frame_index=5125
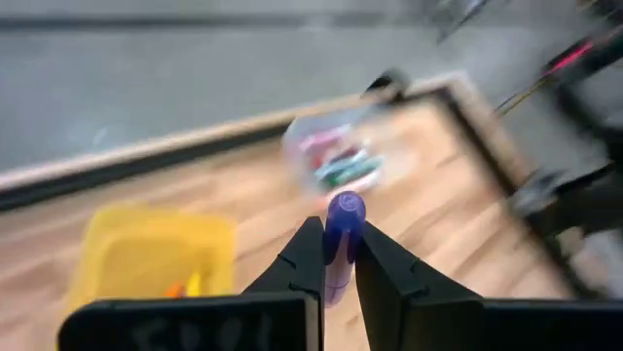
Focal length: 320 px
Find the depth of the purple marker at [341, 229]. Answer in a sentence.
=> The depth of the purple marker at [341, 229] is 3.8 in.
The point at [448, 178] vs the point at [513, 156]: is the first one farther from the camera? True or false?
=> false
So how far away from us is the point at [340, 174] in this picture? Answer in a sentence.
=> The distance between the lens and the point at [340, 174] is 19.2 in.
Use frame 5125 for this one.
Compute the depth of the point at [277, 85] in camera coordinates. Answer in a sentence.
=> The point at [277, 85] lies at roughly 68.1 in from the camera.
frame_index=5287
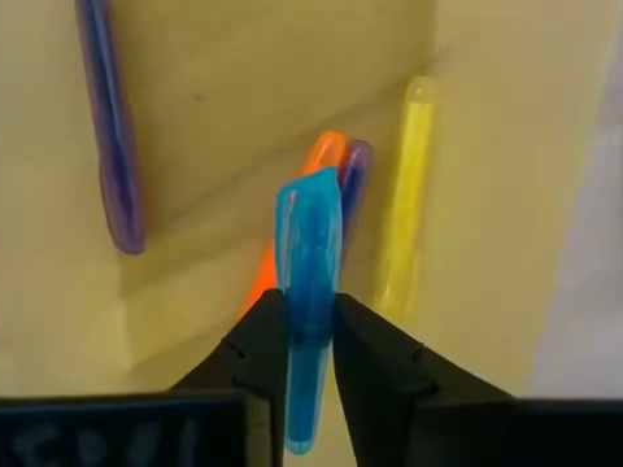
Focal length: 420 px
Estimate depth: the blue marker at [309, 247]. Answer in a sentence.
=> Along the camera's viewing axis, the blue marker at [309, 247] is 3.9 in out.
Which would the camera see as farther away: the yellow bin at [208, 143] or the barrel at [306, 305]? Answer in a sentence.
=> Of the yellow bin at [208, 143] and the barrel at [306, 305], the more remote from the camera is the yellow bin.
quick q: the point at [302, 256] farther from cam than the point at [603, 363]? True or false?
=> false
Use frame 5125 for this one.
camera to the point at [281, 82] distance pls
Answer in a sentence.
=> In camera coordinates, the point at [281, 82] has a depth of 68.8 in.
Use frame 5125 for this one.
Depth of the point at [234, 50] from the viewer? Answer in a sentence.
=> The depth at the point at [234, 50] is 66.7 in.
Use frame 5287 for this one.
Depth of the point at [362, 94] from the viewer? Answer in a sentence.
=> The z-distance from the camera to the point at [362, 94] is 5.5 in.
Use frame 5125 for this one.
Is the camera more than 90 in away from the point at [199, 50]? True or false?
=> false
